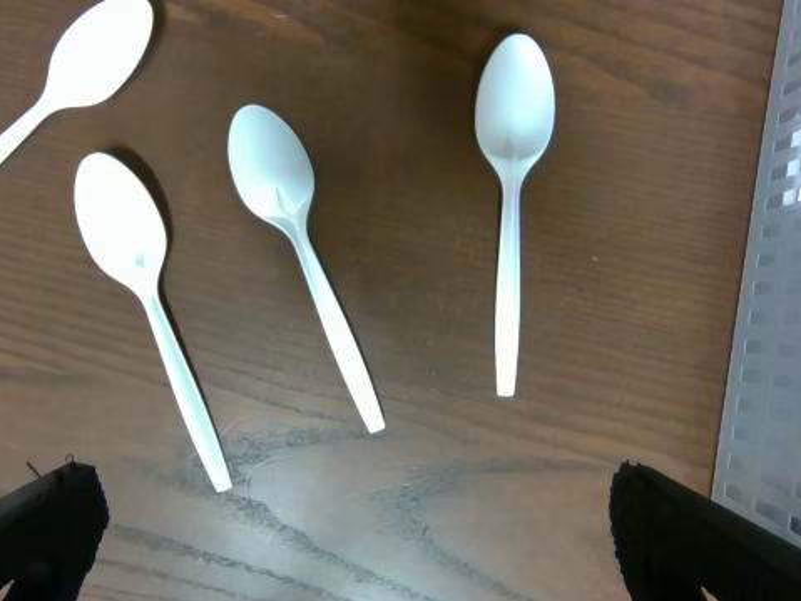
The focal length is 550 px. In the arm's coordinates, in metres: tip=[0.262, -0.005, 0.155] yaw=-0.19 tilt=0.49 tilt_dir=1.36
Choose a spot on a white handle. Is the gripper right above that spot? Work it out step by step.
White handle: at (181, 377)
Where the gripper would land: (342, 384)
Offset right in the image ≈ -0.078 m
Offset up in the image ≈ 0.002 m
Image right, in the arm's axes = (cos(yaw), sin(yaw)) = (cos(-0.19), sin(-0.19)) = (0.982, -0.189)
Image up, in the arm's axes = (-sin(yaw), cos(yaw)) = (0.189, 0.982)
Move = offset right * image right + offset up * image up = -0.078 * (0.982, -0.189) + 0.002 * (0.189, 0.982) = (-0.076, 0.017) m
New position = tip + move = (0.262, -0.005) + (-0.076, 0.017) = (0.186, 0.012) m
Length of the move = sqrt((-0.076)^2 + 0.017^2) = 0.078 m
Lined up (within 0.02 m)? 0.078 >= 0.02, so no
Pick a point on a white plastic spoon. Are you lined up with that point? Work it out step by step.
White plastic spoon: at (515, 94)
Where the gripper would land: (342, 384)
Offset right in the image ≈ 0.078 m
Offset up in the image ≈ 0.137 m
Image right, in the arm's axes = (cos(yaw), sin(yaw)) = (cos(-0.19), sin(-0.19)) = (0.982, -0.189)
Image up, in the arm's axes = (-sin(yaw), cos(yaw)) = (0.189, 0.982)
Move = offset right * image right + offset up * image up = 0.078 * (0.982, -0.189) + 0.137 * (0.189, 0.982) = (0.102, 0.120) m
New position = tip + move = (0.262, -0.005) + (0.102, 0.120) = (0.364, 0.115) m
Length of the move = sqrt(0.102^2 + 0.120^2) = 0.157 m
Lined up (within 0.02 m)? 0.157 >= 0.02, so no
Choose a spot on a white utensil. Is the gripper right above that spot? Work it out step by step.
White utensil: at (266, 151)
Where the gripper would land: (342, 384)
Offset right in the image ≈ -0.039 m
Offset up in the image ≈ 0.111 m
Image right, in the arm's axes = (cos(yaw), sin(yaw)) = (cos(-0.19), sin(-0.19)) = (0.982, -0.189)
Image up, in the arm's axes = (-sin(yaw), cos(yaw)) = (0.189, 0.982)
Move = offset right * image right + offset up * image up = -0.039 * (0.982, -0.189) + 0.111 * (0.189, 0.982) = (-0.017, 0.116) m
New position = tip + move = (0.262, -0.005) + (-0.017, 0.116) = (0.245, 0.111) m
Length of the move = sqrt((-0.017)^2 + 0.116^2) = 0.117 m
Lined up (within 0.02 m)? 0.117 >= 0.02, so no
